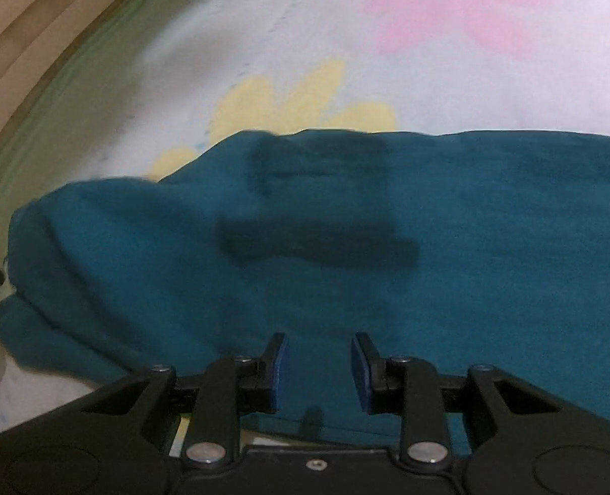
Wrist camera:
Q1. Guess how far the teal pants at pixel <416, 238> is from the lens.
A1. The distance between the lens and the teal pants at pixel <416, 238> is 0.205 m.

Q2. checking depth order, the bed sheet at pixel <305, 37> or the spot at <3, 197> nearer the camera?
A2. Measured from the camera, the closer of the bed sheet at pixel <305, 37> and the spot at <3, 197> is the bed sheet at pixel <305, 37>.

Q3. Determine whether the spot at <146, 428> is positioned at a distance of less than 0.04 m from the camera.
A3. no

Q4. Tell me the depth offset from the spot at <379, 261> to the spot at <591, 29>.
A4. From the viewpoint, the spot at <591, 29> is farther than the spot at <379, 261> by approximately 0.039 m.

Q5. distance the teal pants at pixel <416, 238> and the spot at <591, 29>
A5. The teal pants at pixel <416, 238> and the spot at <591, 29> sit about 0.308 m from each other.

